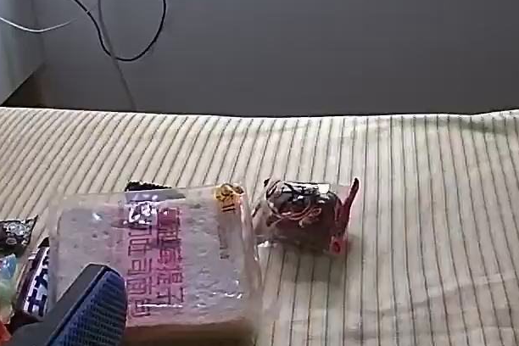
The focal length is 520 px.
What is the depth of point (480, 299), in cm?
27.5
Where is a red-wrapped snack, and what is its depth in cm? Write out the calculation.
Location: (309, 215)
Edges: (299, 246), (310, 182)
Size in pixels = √((310 - 299)² + (246 - 182)²) = 65 px
Real size ≈ 4.0 cm
Depth = focal length × real size / size in pixels = 520 × 4.0 / 65 = 32.0 cm
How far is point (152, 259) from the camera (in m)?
0.24
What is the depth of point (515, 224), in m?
0.33
